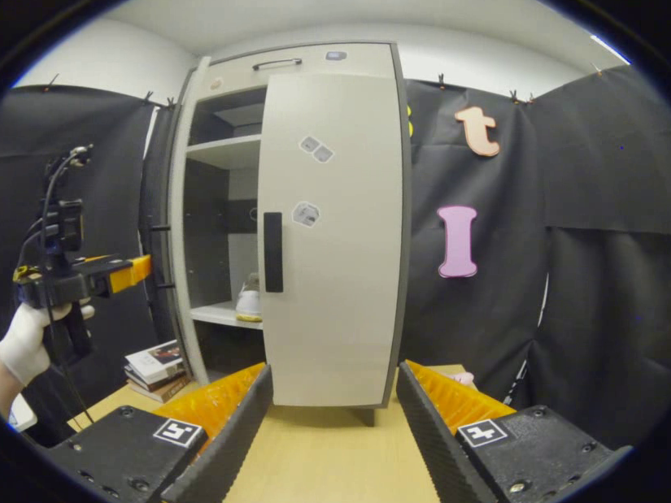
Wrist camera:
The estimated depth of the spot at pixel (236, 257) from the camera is 795mm.
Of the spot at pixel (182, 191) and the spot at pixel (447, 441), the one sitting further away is the spot at pixel (182, 191).
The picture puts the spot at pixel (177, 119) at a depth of 461mm.
